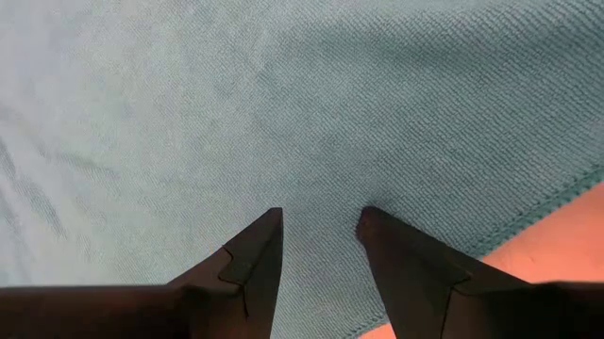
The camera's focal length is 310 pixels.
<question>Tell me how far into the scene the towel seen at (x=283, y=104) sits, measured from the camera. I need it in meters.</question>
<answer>0.115 m</answer>
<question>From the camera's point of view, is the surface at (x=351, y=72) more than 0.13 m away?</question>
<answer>no</answer>
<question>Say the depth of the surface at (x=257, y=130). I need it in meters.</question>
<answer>0.120 m</answer>
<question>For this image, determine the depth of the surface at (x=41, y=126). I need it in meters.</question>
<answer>0.161 m</answer>
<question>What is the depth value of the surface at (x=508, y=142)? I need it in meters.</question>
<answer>0.091 m</answer>
